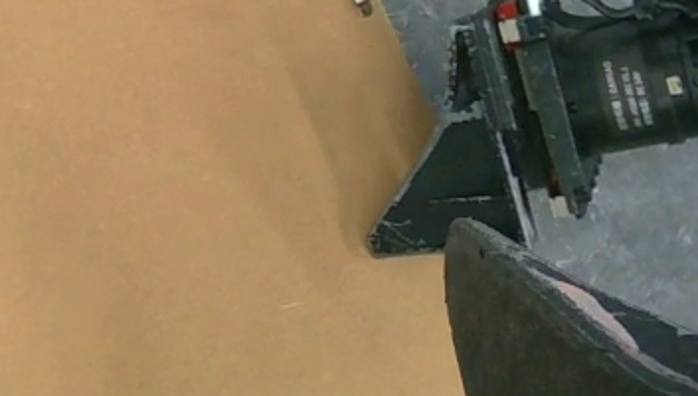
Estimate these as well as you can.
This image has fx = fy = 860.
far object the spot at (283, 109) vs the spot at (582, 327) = spot at (283, 109)
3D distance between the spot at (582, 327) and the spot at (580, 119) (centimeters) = 28.4
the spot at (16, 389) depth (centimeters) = 39.6
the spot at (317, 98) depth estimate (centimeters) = 45.5
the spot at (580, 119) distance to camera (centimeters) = 37.5
